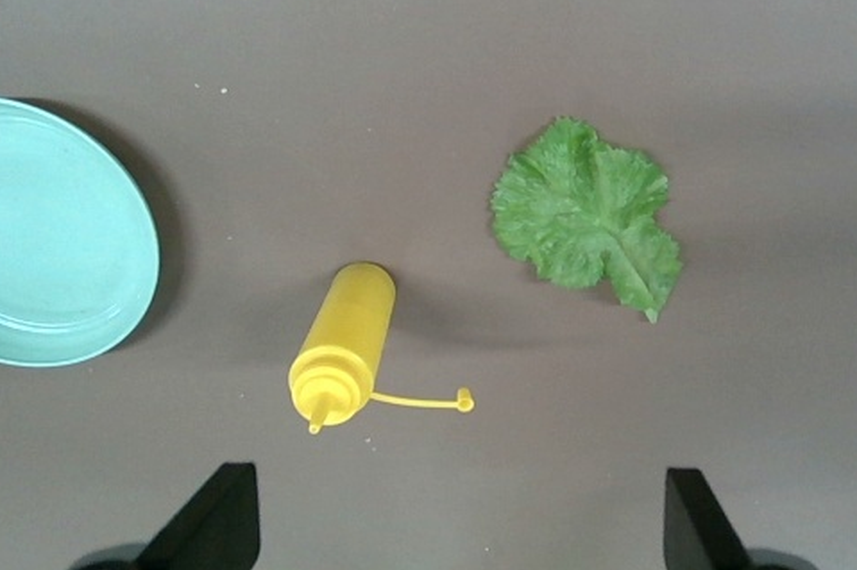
If you widened the canvas to add room next to the yellow bottle at (333, 372) on the side away from the leaf, which edge would you extend, right or left?
A) left B) right
A)

Turn the image a quarter turn counterclockwise. Which of the yellow bottle at (333, 372) or the leaf would then be further right?
A) the leaf B) the yellow bottle
B)

Which would be the incorrect pick if the instruction was 'take the one on the left in this view', the leaf or the yellow bottle at (333, 372)?
A) the leaf B) the yellow bottle
A)

